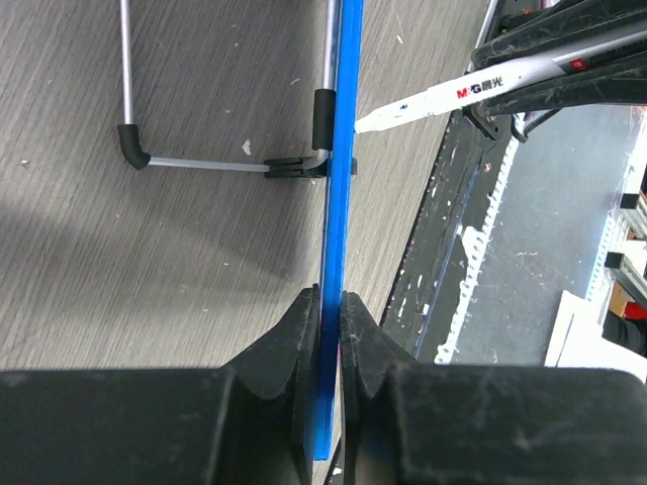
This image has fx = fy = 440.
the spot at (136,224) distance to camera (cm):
26.8
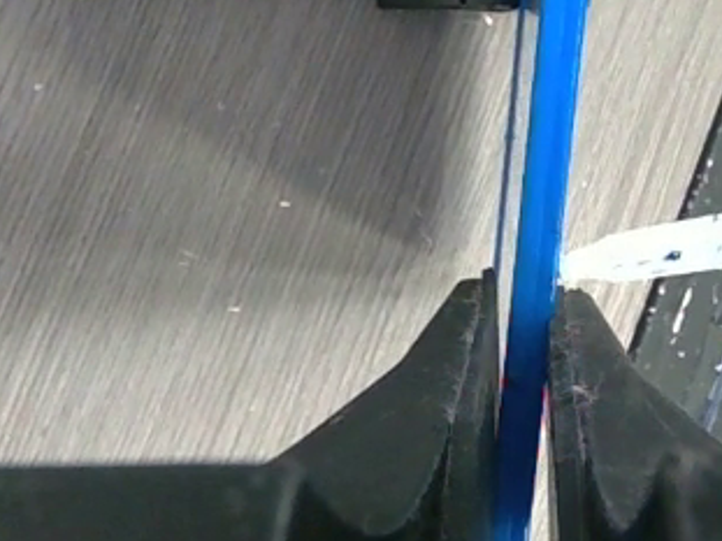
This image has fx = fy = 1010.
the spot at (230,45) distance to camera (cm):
29.3
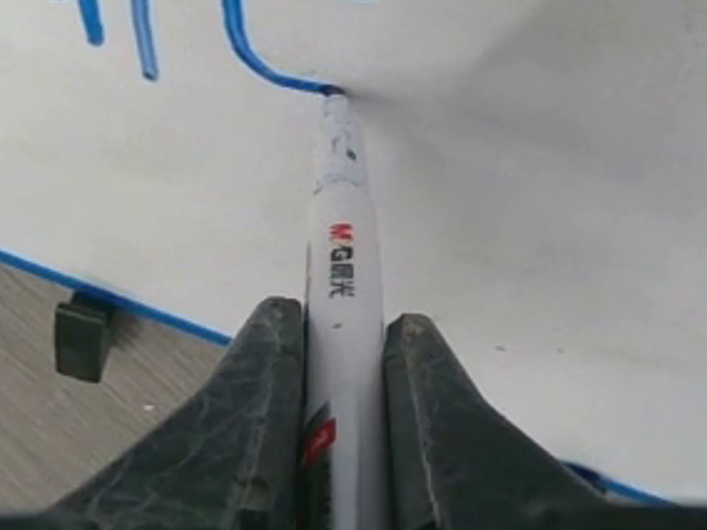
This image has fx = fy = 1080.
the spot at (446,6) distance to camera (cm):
15.7
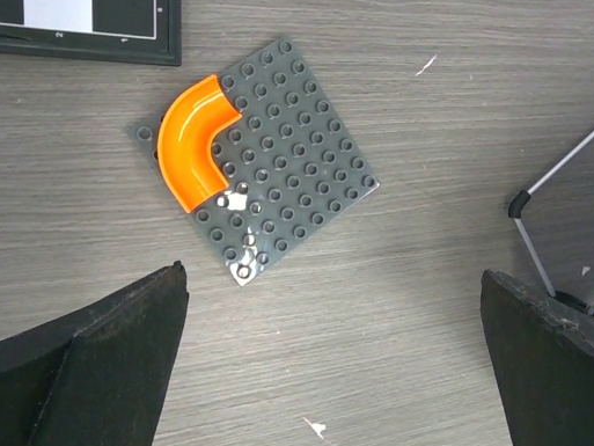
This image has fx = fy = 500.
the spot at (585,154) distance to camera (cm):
43.2
